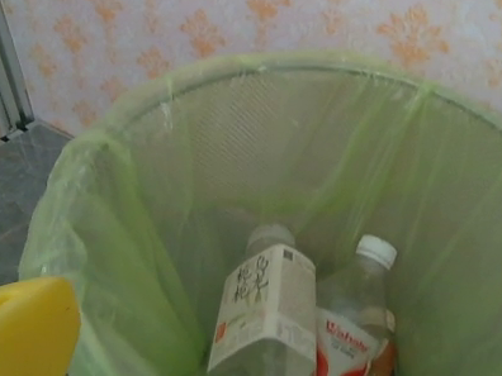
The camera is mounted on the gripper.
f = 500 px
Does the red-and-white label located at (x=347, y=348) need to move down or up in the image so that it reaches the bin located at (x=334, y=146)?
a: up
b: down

a: up

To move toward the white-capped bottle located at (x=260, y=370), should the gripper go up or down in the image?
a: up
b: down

b: down

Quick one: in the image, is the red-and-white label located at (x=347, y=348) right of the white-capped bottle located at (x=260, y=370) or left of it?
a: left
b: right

b: right

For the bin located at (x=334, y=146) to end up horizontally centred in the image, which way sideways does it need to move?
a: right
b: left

b: left

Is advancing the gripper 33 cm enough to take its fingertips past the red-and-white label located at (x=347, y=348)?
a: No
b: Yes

b: Yes

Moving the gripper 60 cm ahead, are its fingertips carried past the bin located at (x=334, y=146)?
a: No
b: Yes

b: Yes

